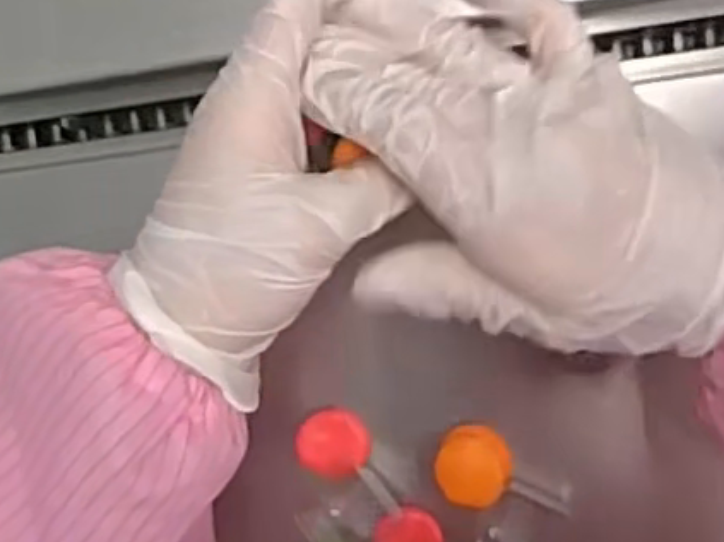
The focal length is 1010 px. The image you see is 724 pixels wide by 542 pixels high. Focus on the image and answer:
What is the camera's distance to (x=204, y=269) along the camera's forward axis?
0.911 feet

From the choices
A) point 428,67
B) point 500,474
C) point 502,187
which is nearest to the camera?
point 502,187

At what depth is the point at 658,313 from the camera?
0.28m

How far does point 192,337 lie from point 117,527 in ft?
0.18

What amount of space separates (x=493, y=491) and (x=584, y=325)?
5.57 inches

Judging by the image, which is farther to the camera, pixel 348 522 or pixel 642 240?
pixel 348 522

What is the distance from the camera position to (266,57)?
0.28 m

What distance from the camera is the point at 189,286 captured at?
27.9 cm

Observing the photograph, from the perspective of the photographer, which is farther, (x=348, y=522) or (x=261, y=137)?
(x=348, y=522)

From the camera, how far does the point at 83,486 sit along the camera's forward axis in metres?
0.27

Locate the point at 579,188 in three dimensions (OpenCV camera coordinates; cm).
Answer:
(5.8, -2.2, 26.8)

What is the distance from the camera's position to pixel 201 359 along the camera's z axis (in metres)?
0.28

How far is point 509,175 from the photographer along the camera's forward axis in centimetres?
26.4

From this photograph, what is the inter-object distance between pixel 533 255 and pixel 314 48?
0.09m

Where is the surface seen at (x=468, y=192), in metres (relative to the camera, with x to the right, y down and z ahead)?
(0.028, -0.021, 0.265)

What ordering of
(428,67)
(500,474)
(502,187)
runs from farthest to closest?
(500,474) → (428,67) → (502,187)

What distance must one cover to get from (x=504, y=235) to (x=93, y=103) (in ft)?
0.84

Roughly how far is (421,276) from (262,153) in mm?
56

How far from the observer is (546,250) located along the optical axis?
26.8cm

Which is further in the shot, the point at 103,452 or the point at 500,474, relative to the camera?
the point at 500,474

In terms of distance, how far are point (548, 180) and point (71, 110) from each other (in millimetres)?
266

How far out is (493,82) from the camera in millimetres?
285

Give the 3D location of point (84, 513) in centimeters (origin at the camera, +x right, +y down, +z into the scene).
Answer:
(-7.4, 6.5, 27.4)
